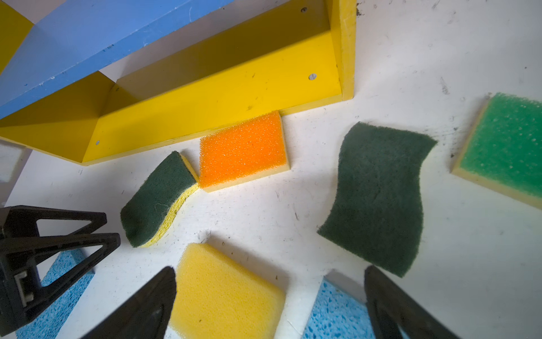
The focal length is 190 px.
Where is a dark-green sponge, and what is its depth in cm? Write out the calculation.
Position in the image: (373, 223)
Edges: (363, 258), (398, 130)
Size in pixels = √((398 - 363)² + (258 - 130)²) = 133 px
Actual size ≈ 10.9 cm
Distance = focal length × actual size / size in pixels = 190 × 10.9 / 133 = 15.6 cm
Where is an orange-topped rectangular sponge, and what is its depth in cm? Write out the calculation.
Position in the image: (241, 153)
Edges: (233, 126), (248, 181)
Size in pixels = √((248 - 233)² + (181 - 126)²) = 57 px
Actual size ≈ 7.2 cm
Distance = focal length × actual size / size in pixels = 190 × 7.2 / 57 = 24.0 cm
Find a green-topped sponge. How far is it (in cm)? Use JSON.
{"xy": [147, 214], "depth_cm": 25.5}
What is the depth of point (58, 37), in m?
0.241
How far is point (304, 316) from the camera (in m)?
0.169
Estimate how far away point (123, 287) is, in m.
0.250
